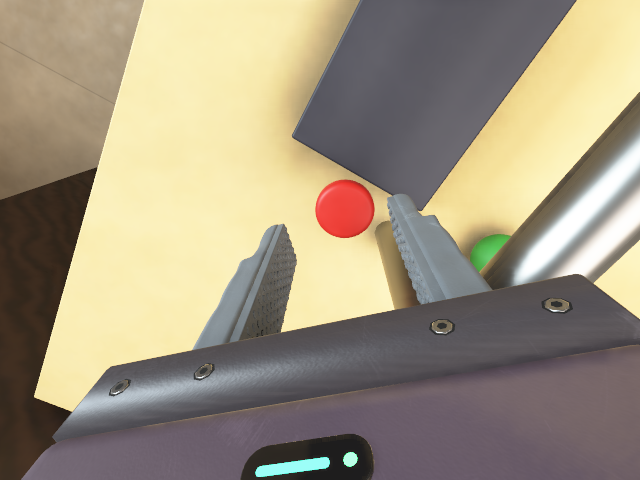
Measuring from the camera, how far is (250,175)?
298 mm

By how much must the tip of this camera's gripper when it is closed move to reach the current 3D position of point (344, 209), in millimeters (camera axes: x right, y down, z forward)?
(5, -15, 40)

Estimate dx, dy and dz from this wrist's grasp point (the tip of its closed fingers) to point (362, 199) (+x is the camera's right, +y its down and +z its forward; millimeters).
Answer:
(17, -21, 36)

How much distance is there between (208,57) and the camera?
0.261 m

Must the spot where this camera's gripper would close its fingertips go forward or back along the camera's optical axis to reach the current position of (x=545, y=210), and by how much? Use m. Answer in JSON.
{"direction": "back", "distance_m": 0.061}

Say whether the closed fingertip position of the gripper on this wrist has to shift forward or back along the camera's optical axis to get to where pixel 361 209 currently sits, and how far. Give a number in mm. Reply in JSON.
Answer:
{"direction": "forward", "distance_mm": 39}

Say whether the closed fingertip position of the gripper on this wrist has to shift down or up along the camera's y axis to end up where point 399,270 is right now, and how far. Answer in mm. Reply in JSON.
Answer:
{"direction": "down", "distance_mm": 26}

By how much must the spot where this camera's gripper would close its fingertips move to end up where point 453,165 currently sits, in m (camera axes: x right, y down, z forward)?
(0.082, -0.047, 0.052)

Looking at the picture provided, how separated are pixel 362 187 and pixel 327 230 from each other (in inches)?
1.47

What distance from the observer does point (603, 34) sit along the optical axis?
0.244 m

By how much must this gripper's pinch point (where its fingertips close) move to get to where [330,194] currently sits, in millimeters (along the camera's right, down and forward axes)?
(-4, -24, 36)

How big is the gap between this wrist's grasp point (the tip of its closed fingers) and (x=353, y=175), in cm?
12.1

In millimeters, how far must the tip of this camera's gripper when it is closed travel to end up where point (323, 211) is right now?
44

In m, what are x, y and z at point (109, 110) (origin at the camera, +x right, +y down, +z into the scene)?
(-0.679, -0.418, 1.097)

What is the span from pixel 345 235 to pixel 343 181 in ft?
0.121

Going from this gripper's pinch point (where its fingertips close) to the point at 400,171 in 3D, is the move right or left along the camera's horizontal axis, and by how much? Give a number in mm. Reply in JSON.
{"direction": "right", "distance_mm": 46}

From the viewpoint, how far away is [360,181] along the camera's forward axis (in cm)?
29.6

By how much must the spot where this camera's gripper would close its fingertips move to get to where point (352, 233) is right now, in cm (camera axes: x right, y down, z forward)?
(1.1, 0.1, 4.7)

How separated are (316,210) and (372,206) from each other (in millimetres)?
37

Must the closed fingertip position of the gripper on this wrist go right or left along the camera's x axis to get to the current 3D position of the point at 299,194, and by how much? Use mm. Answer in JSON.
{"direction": "left", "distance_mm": 29}
